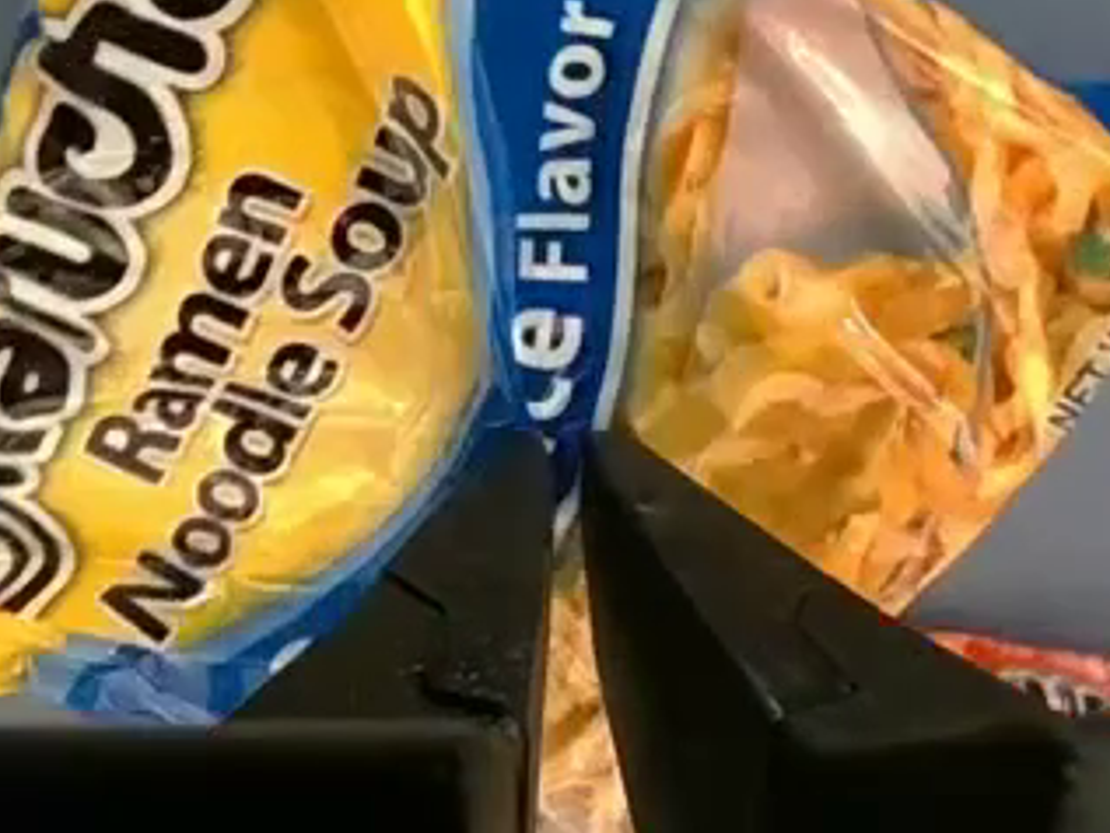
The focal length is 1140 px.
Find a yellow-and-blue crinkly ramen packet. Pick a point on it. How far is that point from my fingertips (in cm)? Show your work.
Where the fingertips would meet: at (586, 493), depth ≈ 10.9 cm
Yellow-and-blue crinkly ramen packet: at (505, 141), depth ≈ 9.5 cm
Forward = object depth - fingertip depth = 9.5 - 10.9 = -1.4 cm
Right of the fingertips ≈ -0.8 cm
Down from the fingertips ≈ -3.2 cm
Total distance = √(forward² + right² + down²) = √((-1.4)² + (-0.8)² + (-3.2)²) = 3.6 cm
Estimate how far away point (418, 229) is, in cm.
10.0
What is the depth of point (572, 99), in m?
0.094
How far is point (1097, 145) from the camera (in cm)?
10.0
